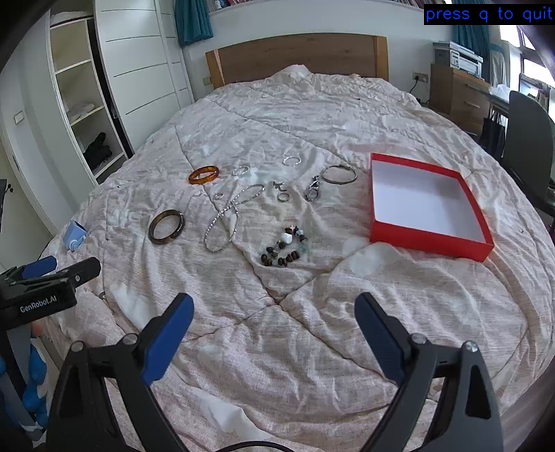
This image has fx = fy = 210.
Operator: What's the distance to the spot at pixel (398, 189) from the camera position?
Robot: 339 mm.
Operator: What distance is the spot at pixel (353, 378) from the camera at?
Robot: 153 mm.
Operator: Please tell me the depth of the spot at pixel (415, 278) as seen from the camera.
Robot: 213 mm.
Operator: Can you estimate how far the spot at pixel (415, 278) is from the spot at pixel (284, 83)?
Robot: 1372 mm.
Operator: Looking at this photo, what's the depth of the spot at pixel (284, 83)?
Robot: 1125 mm.
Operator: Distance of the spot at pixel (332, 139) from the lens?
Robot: 498 mm.
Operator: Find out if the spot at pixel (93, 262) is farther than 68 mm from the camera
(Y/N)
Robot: Y.
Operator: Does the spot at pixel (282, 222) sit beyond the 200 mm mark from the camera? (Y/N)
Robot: Y.
